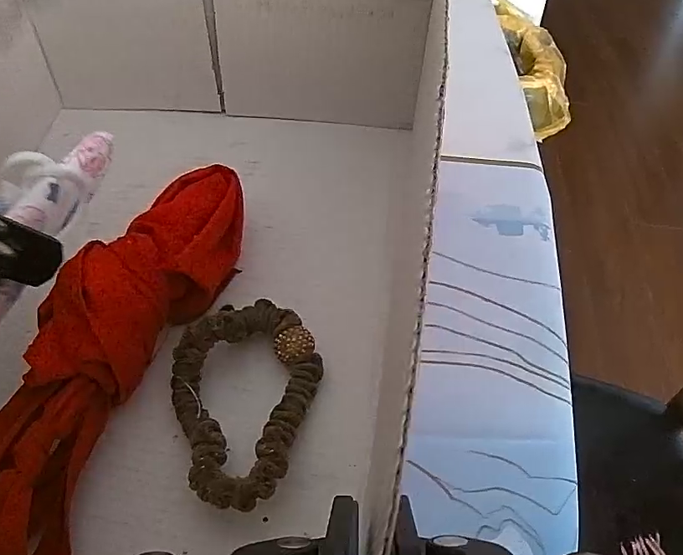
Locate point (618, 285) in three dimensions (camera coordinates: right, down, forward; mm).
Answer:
(542, 5, 1152)

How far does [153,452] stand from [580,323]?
3.328 ft

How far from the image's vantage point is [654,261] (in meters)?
1.190

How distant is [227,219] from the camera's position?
0.250 metres

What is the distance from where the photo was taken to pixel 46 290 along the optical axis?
259 mm

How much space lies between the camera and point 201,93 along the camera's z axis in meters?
0.314

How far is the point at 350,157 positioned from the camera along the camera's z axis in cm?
30.8

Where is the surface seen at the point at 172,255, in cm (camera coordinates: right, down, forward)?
(-6.3, -0.9, 23.0)

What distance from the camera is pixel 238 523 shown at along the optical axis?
0.206 meters

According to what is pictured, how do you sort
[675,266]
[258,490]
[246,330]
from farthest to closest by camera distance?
[675,266]
[246,330]
[258,490]

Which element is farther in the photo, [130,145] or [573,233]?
[573,233]

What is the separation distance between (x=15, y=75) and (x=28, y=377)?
0.171 meters

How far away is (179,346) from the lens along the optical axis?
9.08 inches

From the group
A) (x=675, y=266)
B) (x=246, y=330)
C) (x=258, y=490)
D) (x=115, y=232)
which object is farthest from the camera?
(x=675, y=266)

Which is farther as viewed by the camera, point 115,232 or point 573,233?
point 573,233

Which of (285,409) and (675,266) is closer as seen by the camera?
(285,409)

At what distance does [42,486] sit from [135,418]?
0.050m

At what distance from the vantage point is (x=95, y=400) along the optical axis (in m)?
0.206

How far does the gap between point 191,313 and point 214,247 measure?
1.09 inches

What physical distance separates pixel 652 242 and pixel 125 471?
1.257 meters

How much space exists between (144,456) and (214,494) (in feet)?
0.135

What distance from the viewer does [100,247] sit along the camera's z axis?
225 mm

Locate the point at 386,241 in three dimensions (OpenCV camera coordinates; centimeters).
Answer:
(2.0, -1.6, 27.9)
